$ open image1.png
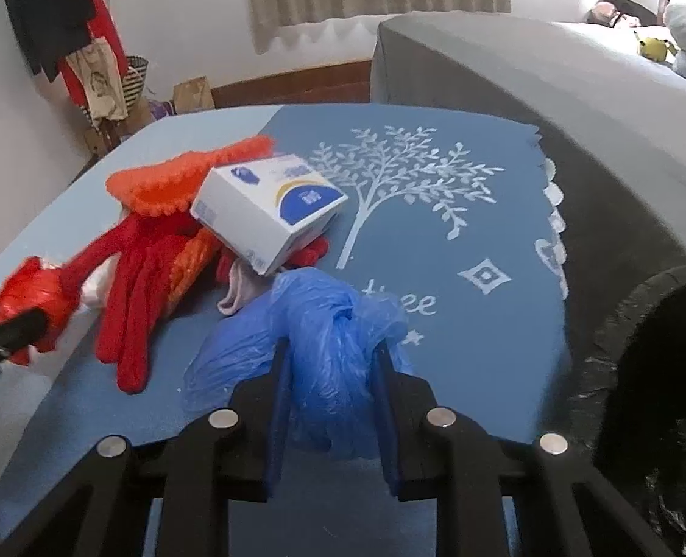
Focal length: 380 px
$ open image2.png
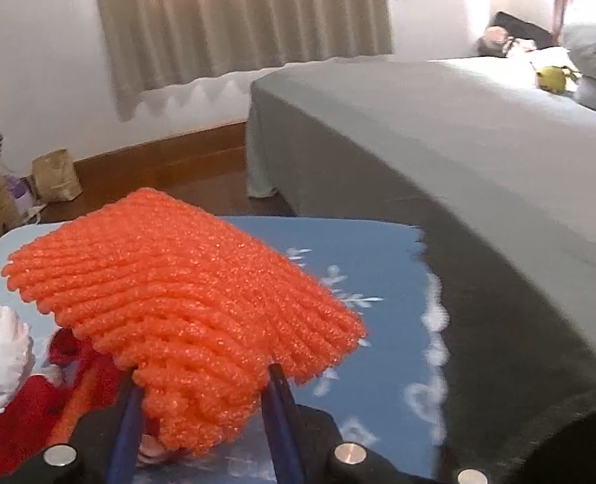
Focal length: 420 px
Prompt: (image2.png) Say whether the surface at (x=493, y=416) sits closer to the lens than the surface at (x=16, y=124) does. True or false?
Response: True.

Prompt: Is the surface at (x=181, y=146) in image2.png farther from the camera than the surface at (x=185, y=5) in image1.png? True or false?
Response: True.

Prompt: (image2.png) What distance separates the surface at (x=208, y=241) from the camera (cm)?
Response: 16.4

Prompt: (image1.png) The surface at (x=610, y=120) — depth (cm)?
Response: 48.3

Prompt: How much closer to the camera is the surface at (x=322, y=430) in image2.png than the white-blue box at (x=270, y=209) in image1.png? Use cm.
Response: 9.1

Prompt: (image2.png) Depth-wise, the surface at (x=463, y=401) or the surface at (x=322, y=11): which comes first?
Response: surface at (x=463, y=401)

